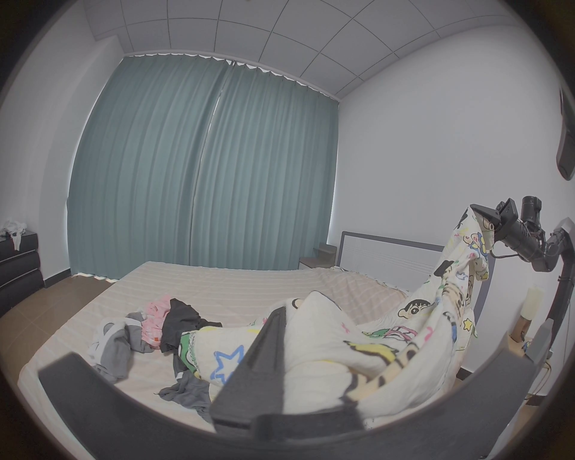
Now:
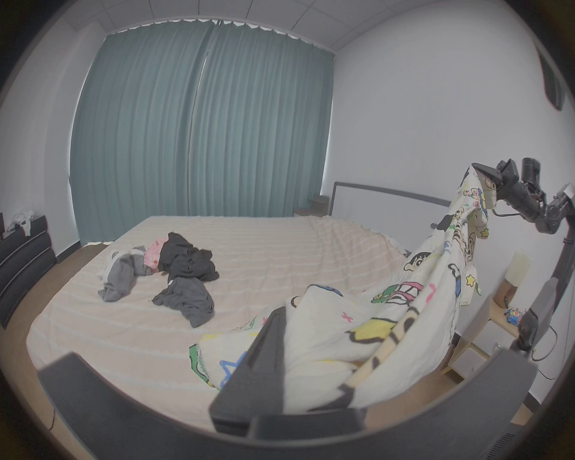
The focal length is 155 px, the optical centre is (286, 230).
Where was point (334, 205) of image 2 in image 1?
[343, 256]
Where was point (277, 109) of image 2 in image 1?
[286, 157]
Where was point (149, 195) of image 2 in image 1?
[148, 236]
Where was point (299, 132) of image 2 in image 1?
[306, 181]
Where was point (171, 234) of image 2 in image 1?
[173, 302]
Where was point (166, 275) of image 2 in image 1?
[170, 356]
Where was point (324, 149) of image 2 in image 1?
[330, 197]
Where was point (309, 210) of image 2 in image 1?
[315, 260]
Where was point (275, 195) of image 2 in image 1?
[281, 245]
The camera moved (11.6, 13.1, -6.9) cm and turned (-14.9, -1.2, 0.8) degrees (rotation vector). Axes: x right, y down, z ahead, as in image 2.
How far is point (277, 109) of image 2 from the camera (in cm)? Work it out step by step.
Same point in image 1: (286, 157)
Lens distortion: too large to triangulate
Depth ~ 154.7 cm
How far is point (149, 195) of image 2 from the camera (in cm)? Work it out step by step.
Same point in image 1: (148, 236)
Lens distortion: too large to triangulate
Depth ~ 133.9 cm
